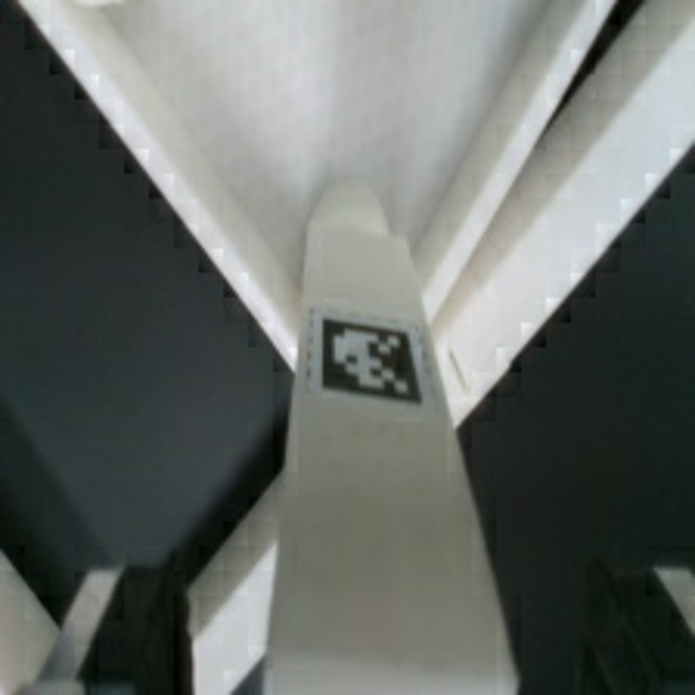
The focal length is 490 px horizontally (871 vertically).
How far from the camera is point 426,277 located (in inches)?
6.73

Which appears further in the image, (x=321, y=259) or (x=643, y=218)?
(x=643, y=218)

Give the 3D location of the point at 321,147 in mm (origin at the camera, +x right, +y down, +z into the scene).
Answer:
(-12, -41, 182)

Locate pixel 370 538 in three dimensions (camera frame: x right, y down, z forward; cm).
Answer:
(0.3, 1.6, 7.1)

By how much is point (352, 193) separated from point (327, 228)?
0.096 ft

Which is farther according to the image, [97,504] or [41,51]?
[97,504]

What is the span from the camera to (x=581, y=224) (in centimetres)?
16.4

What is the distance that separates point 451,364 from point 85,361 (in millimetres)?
144

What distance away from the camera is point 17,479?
0.21m

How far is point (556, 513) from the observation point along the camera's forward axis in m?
0.23

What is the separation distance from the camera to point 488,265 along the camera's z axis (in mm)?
169

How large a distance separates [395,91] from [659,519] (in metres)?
0.17

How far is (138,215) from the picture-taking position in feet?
0.61

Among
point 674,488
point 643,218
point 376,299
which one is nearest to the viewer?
point 376,299

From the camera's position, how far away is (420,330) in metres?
0.12

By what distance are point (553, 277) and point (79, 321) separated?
17.8 centimetres

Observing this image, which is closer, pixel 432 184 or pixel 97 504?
pixel 432 184

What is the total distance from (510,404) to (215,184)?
0.13 metres

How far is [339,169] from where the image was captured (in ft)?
0.60

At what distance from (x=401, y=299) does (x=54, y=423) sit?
0.515 ft

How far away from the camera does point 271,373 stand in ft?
0.66

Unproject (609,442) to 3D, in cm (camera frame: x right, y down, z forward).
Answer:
(11.4, 2.5, 21.9)

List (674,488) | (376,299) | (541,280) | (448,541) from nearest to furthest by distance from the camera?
(448,541) → (376,299) → (541,280) → (674,488)
